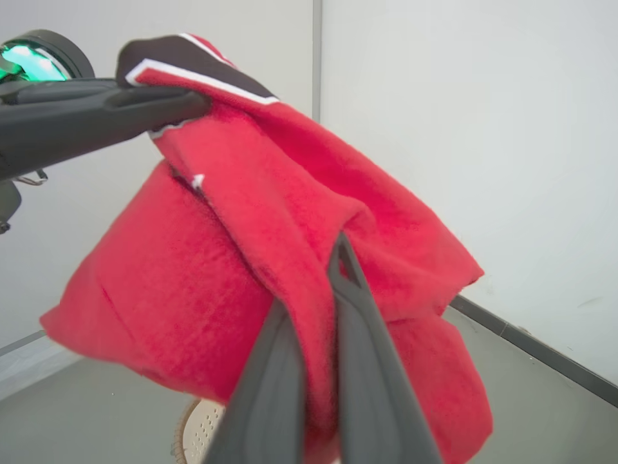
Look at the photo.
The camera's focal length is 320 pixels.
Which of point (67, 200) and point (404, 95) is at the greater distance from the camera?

point (404, 95)

